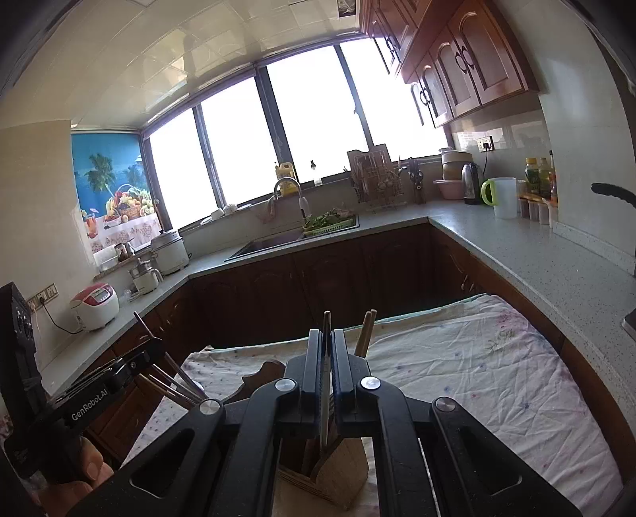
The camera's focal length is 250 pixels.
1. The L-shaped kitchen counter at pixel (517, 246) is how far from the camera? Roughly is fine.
21 in
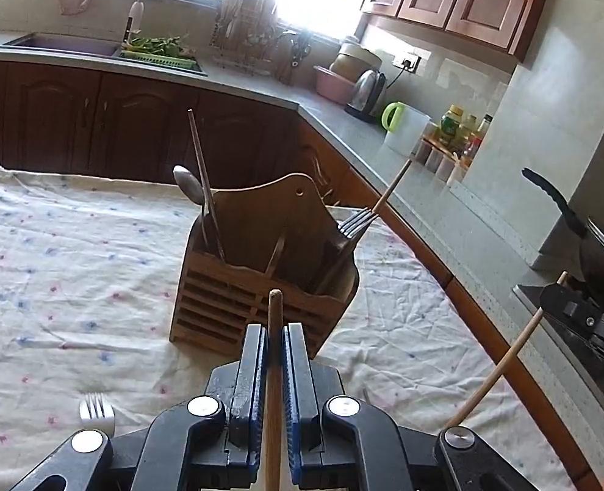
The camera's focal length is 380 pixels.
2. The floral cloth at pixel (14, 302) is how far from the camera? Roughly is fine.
12 in
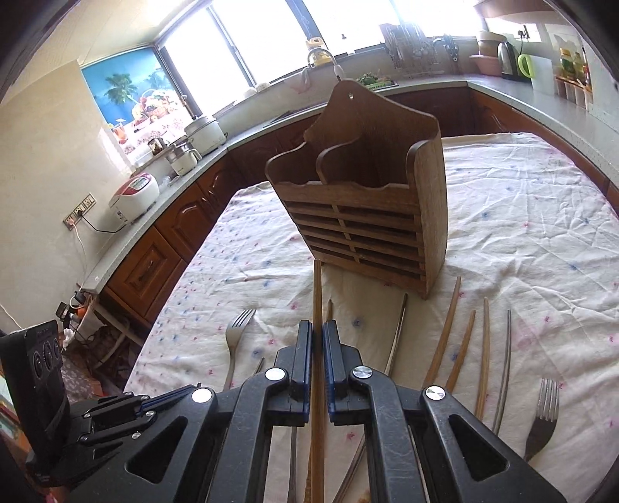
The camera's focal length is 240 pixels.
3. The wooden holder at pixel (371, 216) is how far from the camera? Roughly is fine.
7 in
